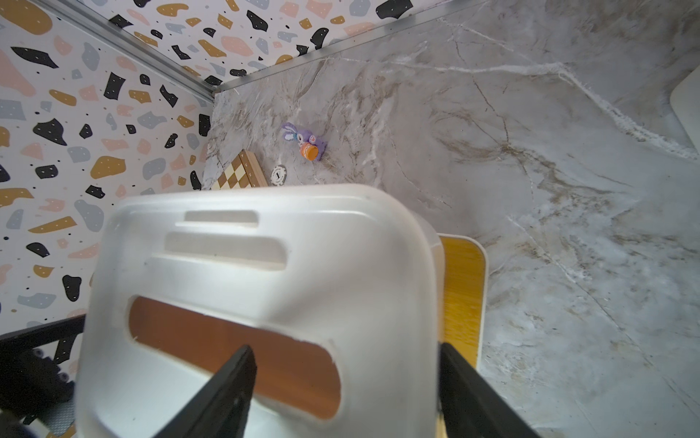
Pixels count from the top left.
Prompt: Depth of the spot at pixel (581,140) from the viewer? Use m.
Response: The spot at pixel (581,140) sits about 0.268 m away.

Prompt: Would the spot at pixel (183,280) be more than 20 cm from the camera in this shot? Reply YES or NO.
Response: NO.

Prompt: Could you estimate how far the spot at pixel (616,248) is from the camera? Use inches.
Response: 9.6 in, roughly.

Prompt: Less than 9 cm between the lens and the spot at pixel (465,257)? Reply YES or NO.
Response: NO.

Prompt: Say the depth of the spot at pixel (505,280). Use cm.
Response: 28.4 cm from the camera.

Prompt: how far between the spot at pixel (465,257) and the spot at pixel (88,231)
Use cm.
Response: ~69.3 cm

